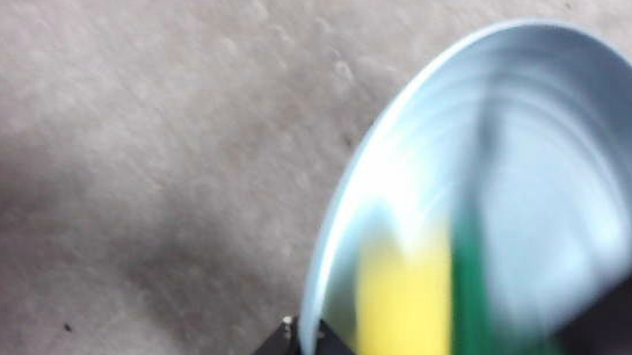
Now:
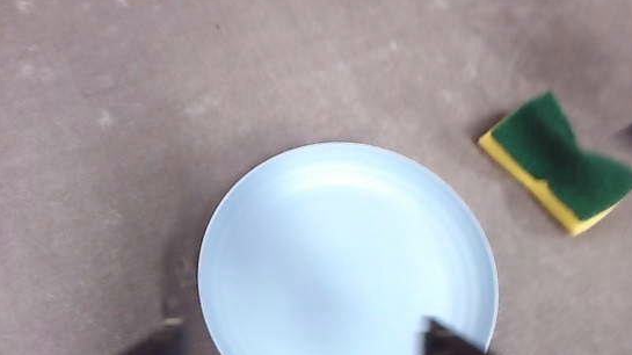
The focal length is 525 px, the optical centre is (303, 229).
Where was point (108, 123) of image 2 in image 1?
out of view
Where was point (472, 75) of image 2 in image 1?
[262, 21]
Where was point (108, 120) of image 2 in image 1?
out of view
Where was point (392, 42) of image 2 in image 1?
out of view
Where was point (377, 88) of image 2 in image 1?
[128, 38]
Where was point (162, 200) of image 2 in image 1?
out of view
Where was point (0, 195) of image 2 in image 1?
out of view
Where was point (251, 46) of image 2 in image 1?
out of view
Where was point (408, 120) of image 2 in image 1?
[178, 86]
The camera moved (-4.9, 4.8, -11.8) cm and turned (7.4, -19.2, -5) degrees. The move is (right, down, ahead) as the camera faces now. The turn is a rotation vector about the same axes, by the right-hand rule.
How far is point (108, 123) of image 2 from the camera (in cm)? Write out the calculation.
In image 1: out of view, so can't triangulate
Depth by eye: about 41.9 cm
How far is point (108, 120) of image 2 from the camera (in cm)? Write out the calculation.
In image 1: out of view, so can't triangulate
Depth by eye: about 42.0 cm
